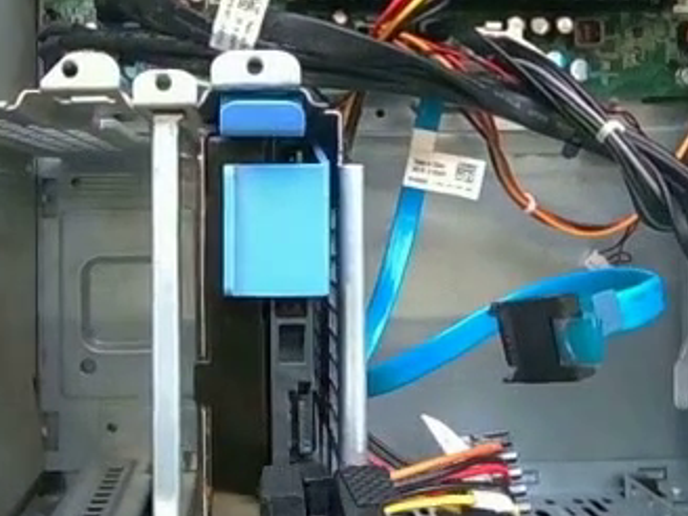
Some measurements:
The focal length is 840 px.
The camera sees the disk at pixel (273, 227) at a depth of 163 mm.
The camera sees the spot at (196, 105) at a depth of 160 mm.
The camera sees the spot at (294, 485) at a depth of 157 mm.
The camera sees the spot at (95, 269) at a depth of 309 mm.
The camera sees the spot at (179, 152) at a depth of 164 mm.
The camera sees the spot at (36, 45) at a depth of 280 mm.
